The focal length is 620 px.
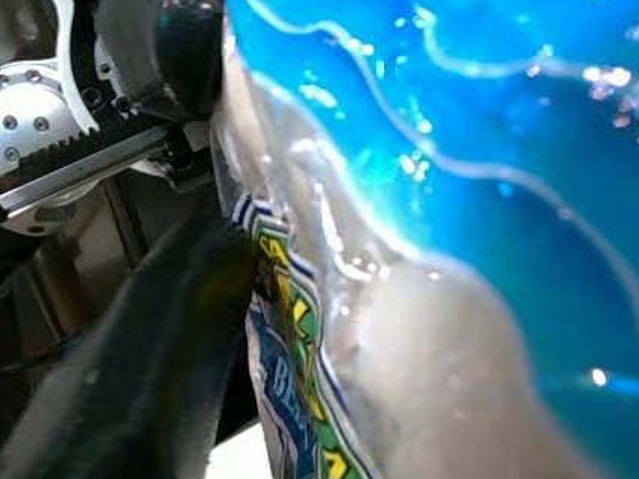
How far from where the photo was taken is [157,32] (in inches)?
3.20

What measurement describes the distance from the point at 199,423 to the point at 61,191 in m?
0.08

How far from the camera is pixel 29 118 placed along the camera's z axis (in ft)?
0.69

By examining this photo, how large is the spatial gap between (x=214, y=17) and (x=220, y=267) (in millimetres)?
34

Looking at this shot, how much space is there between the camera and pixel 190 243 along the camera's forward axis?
8.7 cm

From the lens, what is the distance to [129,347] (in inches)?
2.65

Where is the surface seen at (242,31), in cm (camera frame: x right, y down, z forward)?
(-1.0, -2.7, 7.9)

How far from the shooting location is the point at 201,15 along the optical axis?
78mm

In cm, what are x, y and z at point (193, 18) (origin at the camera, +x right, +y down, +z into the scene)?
(-1.6, -2.9, 7.8)

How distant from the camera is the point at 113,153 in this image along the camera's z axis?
0.457 feet

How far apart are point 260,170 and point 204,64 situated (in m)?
0.02

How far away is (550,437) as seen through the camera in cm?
6.6

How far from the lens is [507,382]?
67 mm

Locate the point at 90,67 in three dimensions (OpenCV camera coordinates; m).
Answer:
(-0.059, -0.044, 0.155)

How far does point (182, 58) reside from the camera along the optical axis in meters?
0.08

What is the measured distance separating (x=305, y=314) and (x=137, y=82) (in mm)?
51
